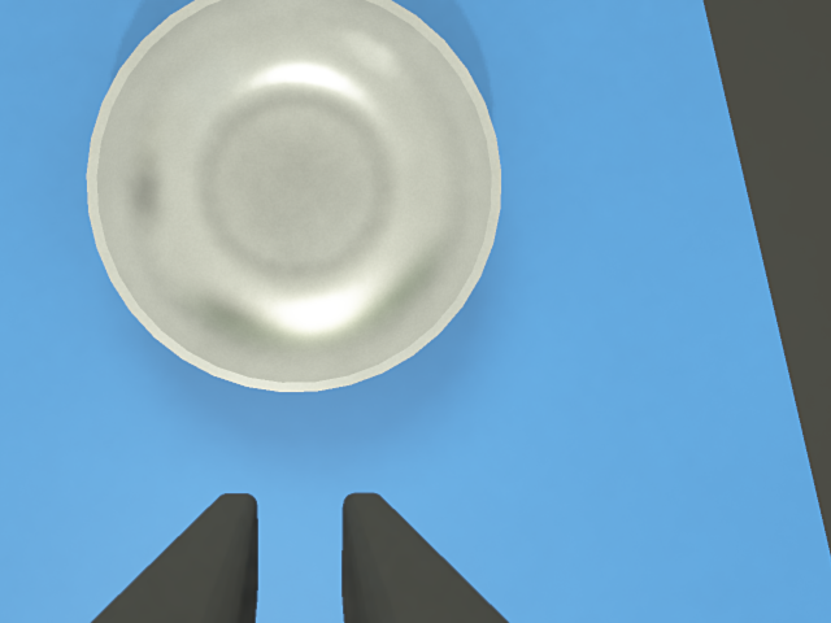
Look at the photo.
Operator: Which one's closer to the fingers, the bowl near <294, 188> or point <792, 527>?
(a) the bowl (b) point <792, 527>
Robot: (a) the bowl
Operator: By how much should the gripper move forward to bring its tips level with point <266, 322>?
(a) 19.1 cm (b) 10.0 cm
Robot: (a) 19.1 cm
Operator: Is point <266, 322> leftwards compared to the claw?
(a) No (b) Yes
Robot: (b) Yes
